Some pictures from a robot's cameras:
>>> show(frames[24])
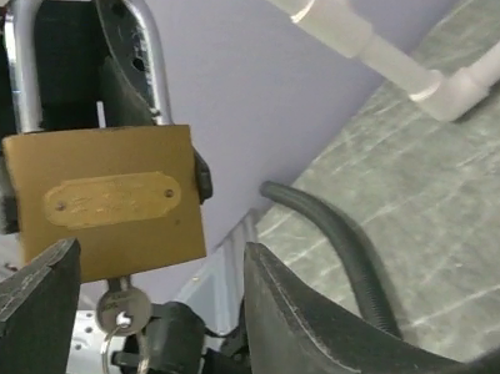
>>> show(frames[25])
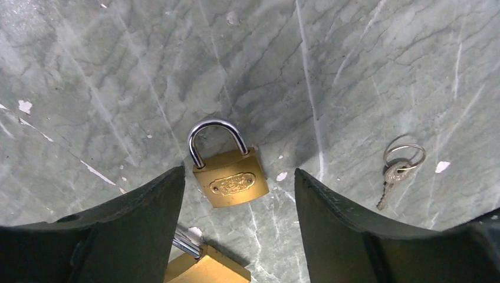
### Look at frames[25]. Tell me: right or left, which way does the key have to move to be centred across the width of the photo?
left

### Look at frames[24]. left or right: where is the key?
left

